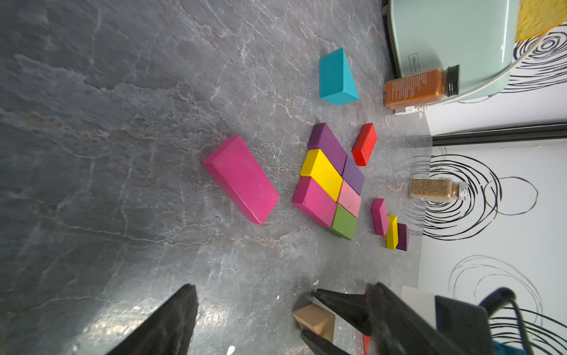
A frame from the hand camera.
Quick check: width of the magenta brick at (231,164)? Give it in mm. No need to be exact. Tell me briefly.
Answer:
Close to 30 mm.
Need to know how long the magenta brick at (231,164) is before moving on. Give it in mm. No need to be exact. Answer in a sentence.
Answer:
It comes to about 61 mm.
Of the two, the magenta brick at (231,164) and the green brick at (343,227), which is closest to the camera? Answer in a sentence.
Answer:
It looks like the magenta brick is nearer.
